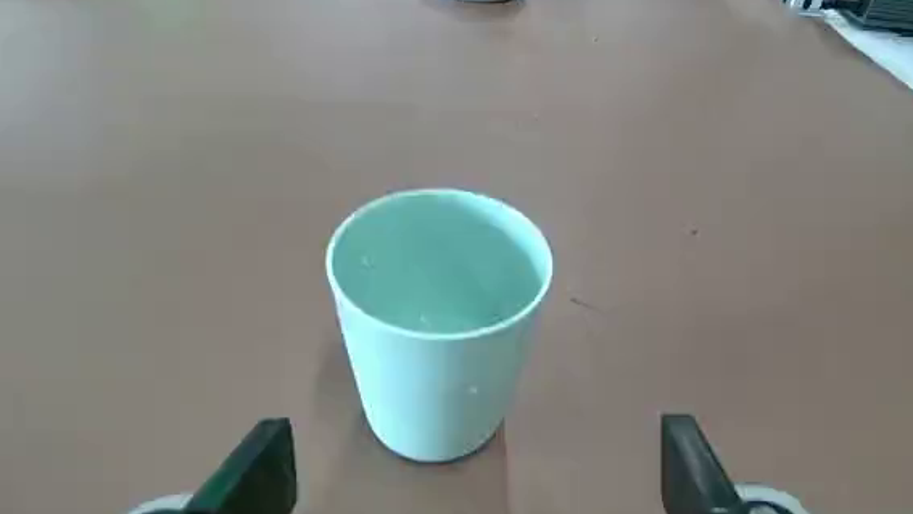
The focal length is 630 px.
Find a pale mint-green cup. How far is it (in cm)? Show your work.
Pixel: (438, 274)
Opposite edges: (421, 190), (483, 442)
Size in the image = √((483 - 421)² + (442 - 190)²) = 260 px
True size ≈ 9.9 cm
Depth = focal length · true size / size in the image = 630 · 9.9 / 260 = 24.0 cm
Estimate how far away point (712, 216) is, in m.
0.396
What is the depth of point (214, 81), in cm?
47.5
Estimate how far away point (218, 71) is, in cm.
48.8
